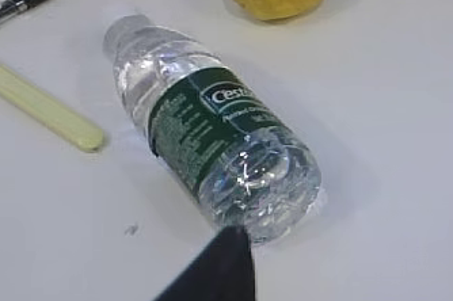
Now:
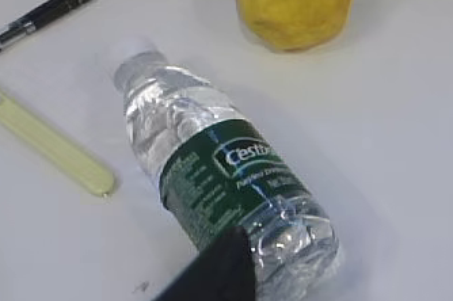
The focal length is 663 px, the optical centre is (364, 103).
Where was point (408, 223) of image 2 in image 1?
[388, 168]
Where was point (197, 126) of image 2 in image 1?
[183, 74]
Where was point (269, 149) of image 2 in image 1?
[252, 94]
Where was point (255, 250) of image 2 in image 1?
[242, 178]
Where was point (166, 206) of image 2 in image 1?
[155, 151]
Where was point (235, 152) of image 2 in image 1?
[220, 93]
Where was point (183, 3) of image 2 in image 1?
out of view
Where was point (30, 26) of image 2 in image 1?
[22, 5]
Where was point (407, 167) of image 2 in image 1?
[385, 120]
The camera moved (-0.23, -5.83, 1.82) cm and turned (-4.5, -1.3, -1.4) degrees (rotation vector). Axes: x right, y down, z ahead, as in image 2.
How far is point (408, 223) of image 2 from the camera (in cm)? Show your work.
Same point in image 1: (388, 168)
Lens distortion: small
With the camera's turn undone = (388, 168) rotated by (4.5, 1.3, 1.4) degrees = (402, 117)
Shift in y = 117 - 223 = -106 px
Pixels from centre = 117 - 103 = 14 px
Depth = (focal length * move down - pixels from centre * move ahead) / shift = (663 * (-5.83) - 14 * 1.82) / (-106) = (-3865.29 - 25.48) / (-106) = -3890.77 / (-106) = 36.7 cm
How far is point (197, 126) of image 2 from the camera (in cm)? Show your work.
Same point in image 1: (183, 74)
Lens distortion: small
With the camera's turn undone = (183, 74) rotated by (4.5, 1.3, 1.4) degrees = (199, 18)
Shift in y = 18 - 126 = -108 px
Pixels from centre = 18 - 103 = -85 px
Depth = (focal length * move down - pixels from centre * move ahead) / shift = (663 * (-5.83) - (-85) * 1.82) / (-108) = (-3865.29 - (-154.7)) / (-108) = -3710.59 / (-108) = 34.4 cm
